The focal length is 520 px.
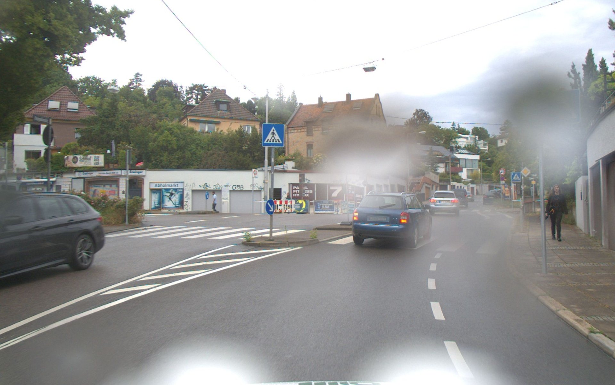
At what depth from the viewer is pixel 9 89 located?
13557 millimetres

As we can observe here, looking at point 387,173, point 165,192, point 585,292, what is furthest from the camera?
point 387,173

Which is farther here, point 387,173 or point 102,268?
point 387,173

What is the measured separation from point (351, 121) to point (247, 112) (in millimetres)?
14682

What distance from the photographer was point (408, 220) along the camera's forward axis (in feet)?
42.9

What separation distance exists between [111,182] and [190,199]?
6783 mm

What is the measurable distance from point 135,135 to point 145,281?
4183 centimetres

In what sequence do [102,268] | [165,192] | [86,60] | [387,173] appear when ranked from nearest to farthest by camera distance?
[102,268] < [86,60] < [165,192] < [387,173]

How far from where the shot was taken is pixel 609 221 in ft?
43.3

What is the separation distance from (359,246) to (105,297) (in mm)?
7846

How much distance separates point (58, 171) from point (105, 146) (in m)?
5.43

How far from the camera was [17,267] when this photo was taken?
8328 mm

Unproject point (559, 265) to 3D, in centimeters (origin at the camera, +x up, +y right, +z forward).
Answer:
(-146, 495, 1036)

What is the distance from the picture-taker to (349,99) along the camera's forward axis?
74.5 meters

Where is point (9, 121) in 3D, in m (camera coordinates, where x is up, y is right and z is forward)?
(1.67, -7.90, 13.46)

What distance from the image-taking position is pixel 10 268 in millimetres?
8095

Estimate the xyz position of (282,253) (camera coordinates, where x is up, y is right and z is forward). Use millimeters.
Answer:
(-1441, -710, 12219)

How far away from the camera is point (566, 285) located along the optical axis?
8.16 m

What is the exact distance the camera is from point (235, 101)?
2523 inches

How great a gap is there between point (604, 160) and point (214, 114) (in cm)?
5231

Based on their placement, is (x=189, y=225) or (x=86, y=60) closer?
(x=86, y=60)

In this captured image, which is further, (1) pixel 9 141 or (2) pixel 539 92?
(1) pixel 9 141

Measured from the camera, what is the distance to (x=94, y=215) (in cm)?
1058
